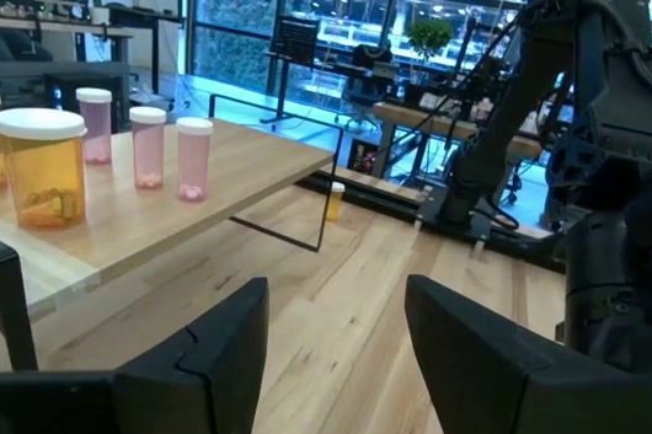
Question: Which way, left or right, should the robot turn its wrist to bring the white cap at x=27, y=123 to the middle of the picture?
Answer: left

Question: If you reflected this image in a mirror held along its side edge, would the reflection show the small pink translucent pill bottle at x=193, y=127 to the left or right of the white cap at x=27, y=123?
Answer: left

